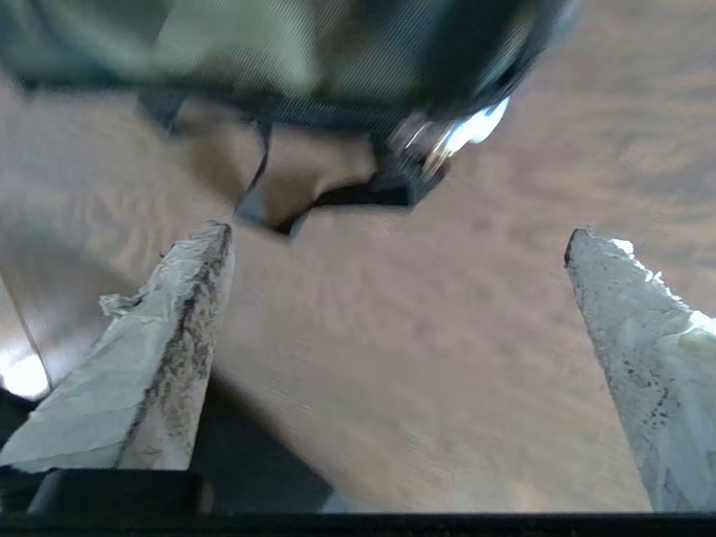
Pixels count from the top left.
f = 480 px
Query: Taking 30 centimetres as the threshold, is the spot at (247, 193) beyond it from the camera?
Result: yep
